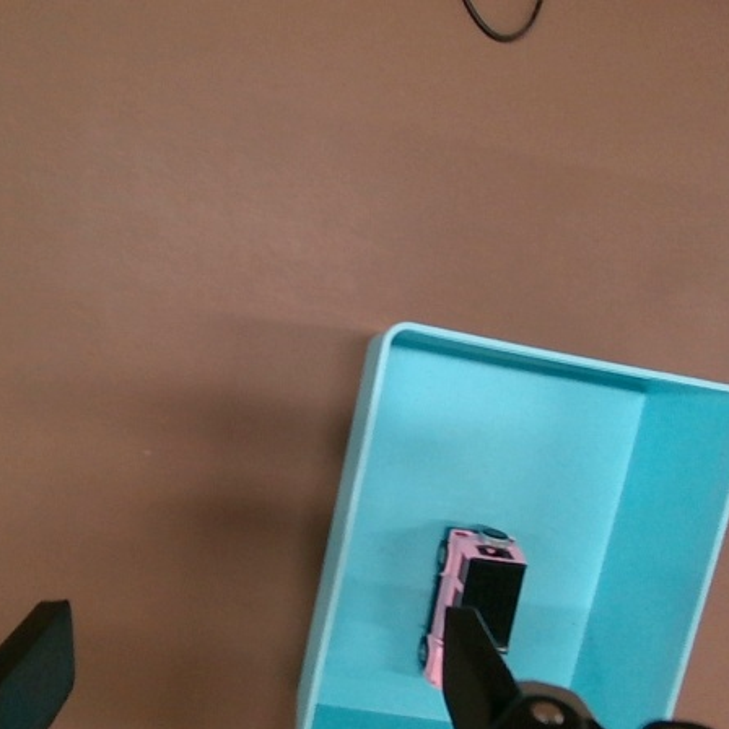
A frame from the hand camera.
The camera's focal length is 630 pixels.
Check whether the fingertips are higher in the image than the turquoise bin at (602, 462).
No
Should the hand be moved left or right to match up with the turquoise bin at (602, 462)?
Right
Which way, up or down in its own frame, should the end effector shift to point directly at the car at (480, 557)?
Down
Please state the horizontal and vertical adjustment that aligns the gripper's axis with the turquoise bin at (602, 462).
Right by 9.7 inches and down by 1.3 inches
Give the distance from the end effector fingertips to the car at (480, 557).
12.4 inches
